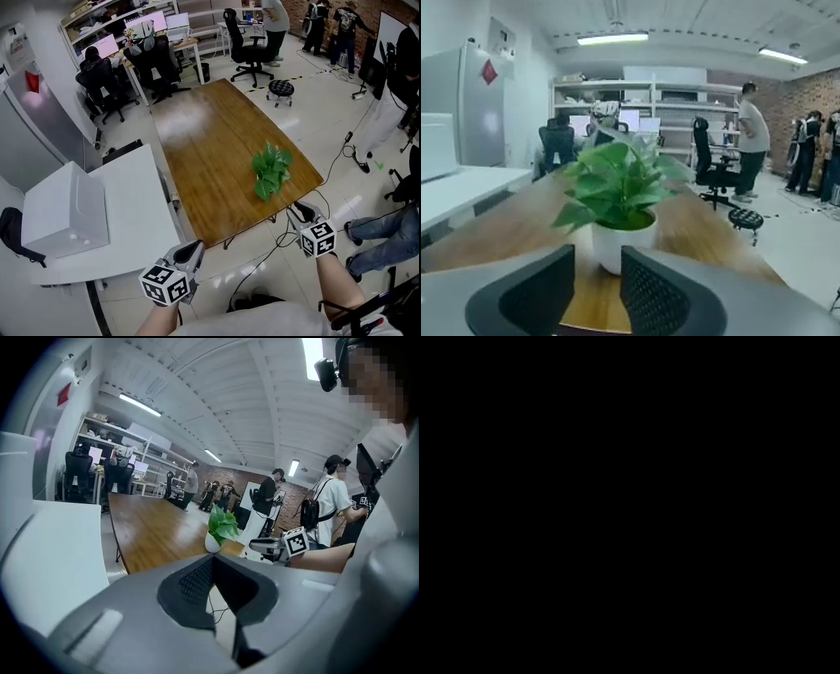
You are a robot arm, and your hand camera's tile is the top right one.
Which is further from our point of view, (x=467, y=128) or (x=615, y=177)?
(x=467, y=128)

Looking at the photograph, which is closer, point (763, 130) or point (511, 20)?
point (511, 20)

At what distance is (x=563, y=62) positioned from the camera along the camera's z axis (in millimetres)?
3355

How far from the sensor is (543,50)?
8.801ft

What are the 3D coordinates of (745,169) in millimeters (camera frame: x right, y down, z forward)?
(1567, 32, 2341)

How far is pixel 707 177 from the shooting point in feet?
7.286

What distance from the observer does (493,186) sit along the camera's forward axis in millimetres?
473

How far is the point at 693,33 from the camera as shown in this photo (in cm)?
296.9

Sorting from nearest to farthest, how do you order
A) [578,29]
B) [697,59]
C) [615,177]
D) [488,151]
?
[615,177] → [488,151] → [578,29] → [697,59]

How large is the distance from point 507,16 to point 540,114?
1.644 metres

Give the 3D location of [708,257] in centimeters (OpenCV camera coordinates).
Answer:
(13.7, 15.3, 29.3)

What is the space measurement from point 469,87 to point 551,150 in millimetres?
1494

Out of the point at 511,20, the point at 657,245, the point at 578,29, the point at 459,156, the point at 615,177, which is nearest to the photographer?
the point at 615,177

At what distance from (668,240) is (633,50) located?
13.016ft

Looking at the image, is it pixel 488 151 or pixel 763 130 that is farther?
pixel 763 130

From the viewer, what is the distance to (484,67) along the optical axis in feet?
2.926

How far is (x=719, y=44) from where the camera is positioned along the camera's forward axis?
121.56 inches

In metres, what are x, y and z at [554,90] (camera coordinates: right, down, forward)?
(-1.422, -1.515, 3.113)

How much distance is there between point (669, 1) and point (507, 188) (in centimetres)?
313.2

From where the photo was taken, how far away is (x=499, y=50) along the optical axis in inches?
55.22

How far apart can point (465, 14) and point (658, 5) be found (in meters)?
2.571

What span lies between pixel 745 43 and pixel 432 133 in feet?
15.471

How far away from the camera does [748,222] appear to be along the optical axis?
151.3 cm
